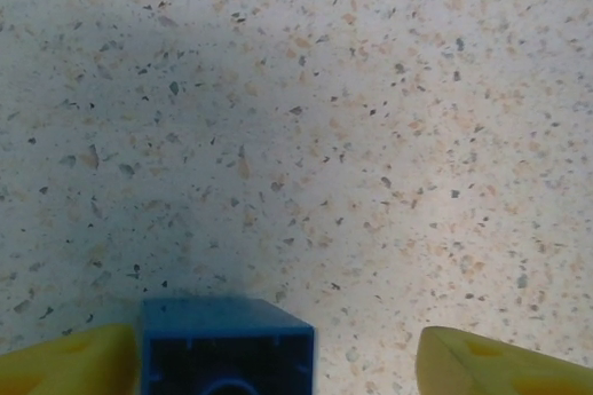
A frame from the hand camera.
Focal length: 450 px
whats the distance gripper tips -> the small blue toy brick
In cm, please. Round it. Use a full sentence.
Right now, the small blue toy brick is 1 cm from the gripper tips.
